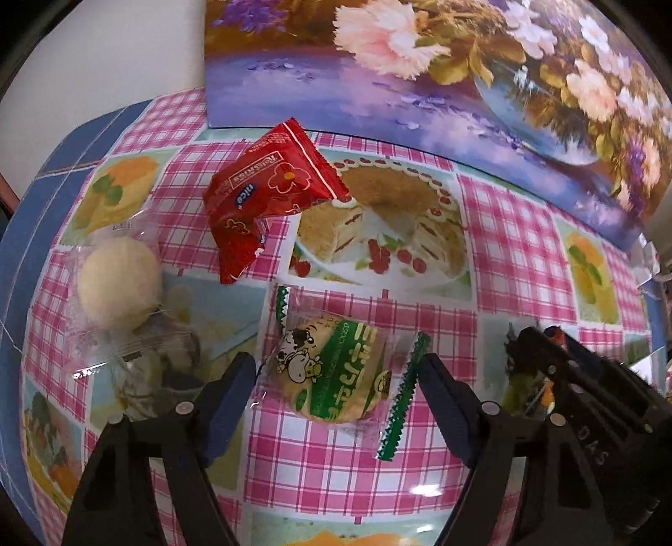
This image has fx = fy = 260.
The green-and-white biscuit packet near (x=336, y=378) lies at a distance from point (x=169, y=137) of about 26.6 centimeters.
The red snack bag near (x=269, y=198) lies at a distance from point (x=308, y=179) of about 1.9 centimeters.
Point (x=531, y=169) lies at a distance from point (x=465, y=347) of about 19.1 centimeters.
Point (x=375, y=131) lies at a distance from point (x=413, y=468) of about 23.9 centimeters.
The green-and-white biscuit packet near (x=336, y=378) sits 10.3 centimeters from the camera.
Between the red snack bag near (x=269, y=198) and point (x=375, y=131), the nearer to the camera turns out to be the red snack bag near (x=269, y=198).
